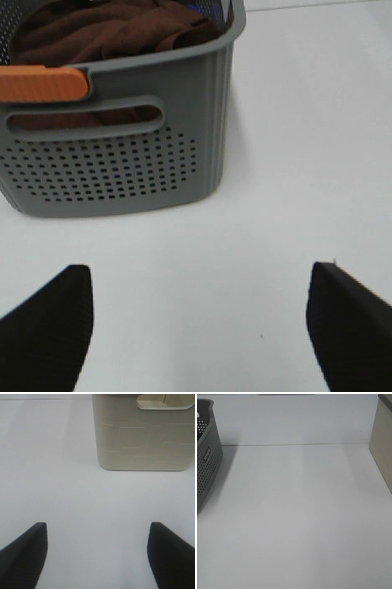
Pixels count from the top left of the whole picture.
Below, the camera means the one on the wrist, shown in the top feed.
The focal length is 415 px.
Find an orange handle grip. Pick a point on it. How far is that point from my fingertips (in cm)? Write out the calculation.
Where the fingertips would meet: pixel (199, 293), depth ≈ 12.1 cm
Orange handle grip: pixel (7, 83), depth ≈ 28.4 cm
Forward = object depth − fingertip depth = 28.4 − 12.1 = 16.3 cm
Right of the fingertips ≈ -12.9 cm
Down from the fingertips ≈ -10.0 cm
Total distance = √(forward² + right² + down²) = √(16.3² + (-12.9)² + (-10.0)²) = 23.1 cm
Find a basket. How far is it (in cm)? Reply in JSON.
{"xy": [117, 161], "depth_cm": 36.9}
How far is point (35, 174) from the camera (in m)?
0.378
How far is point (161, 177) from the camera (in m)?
0.400
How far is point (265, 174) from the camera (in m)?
0.475
